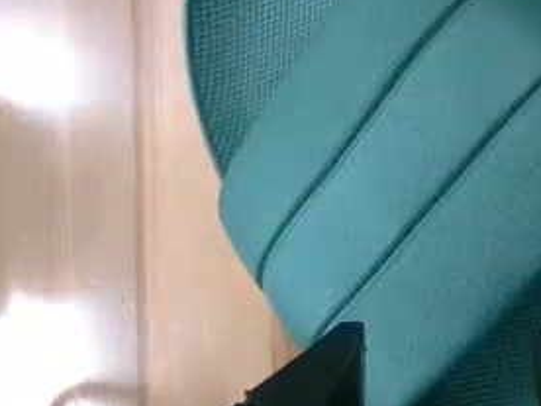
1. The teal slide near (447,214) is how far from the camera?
0.13 m
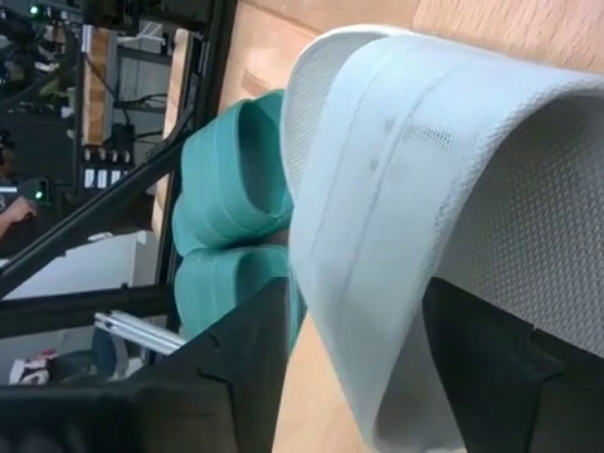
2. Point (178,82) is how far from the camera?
0.55 m
